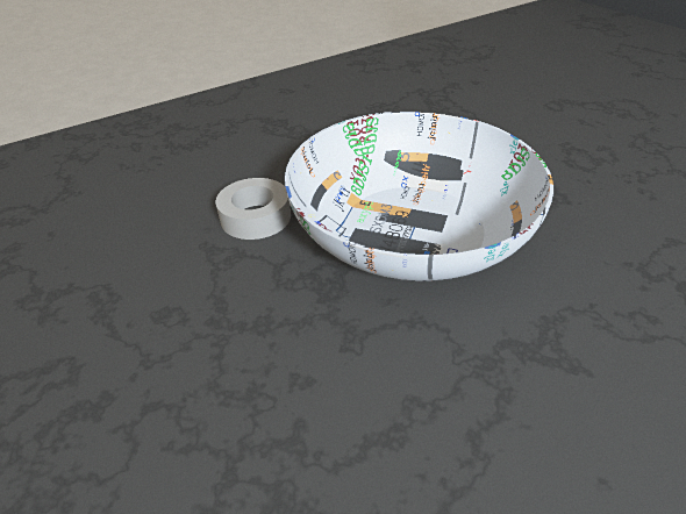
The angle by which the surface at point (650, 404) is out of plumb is 90°.
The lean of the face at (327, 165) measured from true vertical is 35°.
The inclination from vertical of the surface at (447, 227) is 90°.
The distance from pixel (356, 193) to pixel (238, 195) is 9 centimetres.
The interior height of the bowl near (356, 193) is 5 centimetres.
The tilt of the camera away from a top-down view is 49°.
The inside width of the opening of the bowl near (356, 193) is 18 centimetres.
